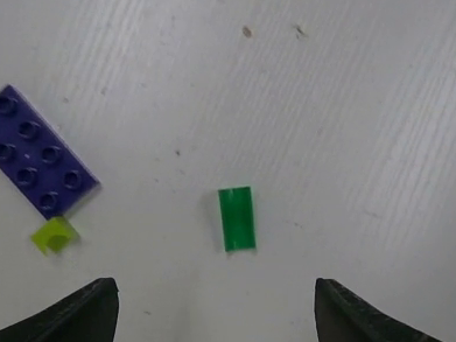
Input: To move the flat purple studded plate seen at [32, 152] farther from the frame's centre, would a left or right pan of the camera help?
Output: right
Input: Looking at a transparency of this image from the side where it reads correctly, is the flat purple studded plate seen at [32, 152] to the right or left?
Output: left
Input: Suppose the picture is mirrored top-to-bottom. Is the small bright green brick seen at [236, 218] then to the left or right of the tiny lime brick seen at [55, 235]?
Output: right
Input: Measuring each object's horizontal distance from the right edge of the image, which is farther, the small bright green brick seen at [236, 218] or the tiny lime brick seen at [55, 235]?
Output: the tiny lime brick
